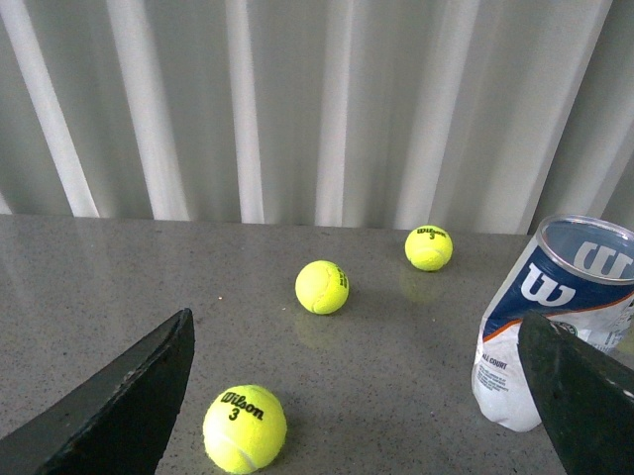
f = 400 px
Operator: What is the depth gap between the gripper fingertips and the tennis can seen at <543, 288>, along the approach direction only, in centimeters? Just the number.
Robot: 15.6
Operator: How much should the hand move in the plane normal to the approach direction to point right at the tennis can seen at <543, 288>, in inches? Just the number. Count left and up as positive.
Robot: (-6.2, -4.1)
